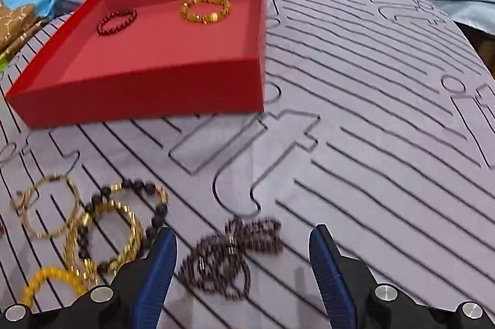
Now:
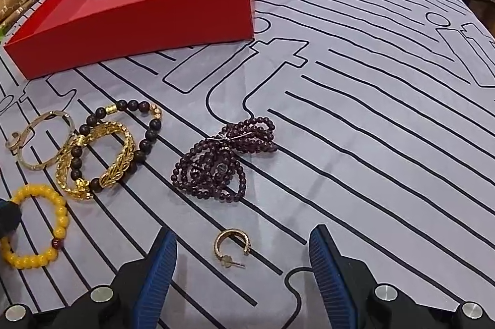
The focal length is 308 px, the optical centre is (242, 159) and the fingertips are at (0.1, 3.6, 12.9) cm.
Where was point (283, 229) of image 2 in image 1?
out of view
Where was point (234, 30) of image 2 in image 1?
[243, 103]
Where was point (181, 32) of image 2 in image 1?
[188, 101]
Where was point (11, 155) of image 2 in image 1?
[16, 215]
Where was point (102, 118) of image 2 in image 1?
[107, 196]
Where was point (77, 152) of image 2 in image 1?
[83, 231]
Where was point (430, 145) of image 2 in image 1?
[433, 243]
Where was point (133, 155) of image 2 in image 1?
[140, 244]
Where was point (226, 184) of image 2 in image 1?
[232, 282]
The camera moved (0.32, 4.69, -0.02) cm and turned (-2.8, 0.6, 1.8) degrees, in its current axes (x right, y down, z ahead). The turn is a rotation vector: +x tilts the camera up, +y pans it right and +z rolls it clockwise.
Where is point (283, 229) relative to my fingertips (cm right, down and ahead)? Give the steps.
Same point in image 1: out of view, so can't triangulate
Depth by eye ≈ 14.6 cm
Right of the camera = (x − centre x) × depth ÷ focal length = (283 − 242) × 14.6 ÷ 308 = 1.9 cm
Down from the camera = (y − centre y) × depth ÷ focal length = (229 − 159) × 14.6 ÷ 308 = 3.3 cm
Offset = (right, down, depth) − fingertips = (1.9, 3.3, 14.6) − (0.1, 3.6, 12.9) = (1.8, -0.3, 1.7) cm
Would closing now pinch that exact spot? no
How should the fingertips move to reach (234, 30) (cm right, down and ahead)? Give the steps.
Same point in image 1: (243, 103)
Lens distortion: too large to triangulate
Depth by eye ≈ 22.1 cm
Right of the camera ≈ -0.6 cm
Down from the camera ≈ -9.8 cm
Offset = (right, down, depth) − fingertips = (-0.6, -9.8, 22.1) − (0.1, 3.6, 12.9) = (-0.7, -13.4, 9.2) cm
Would closing now pinch that exact spot? no
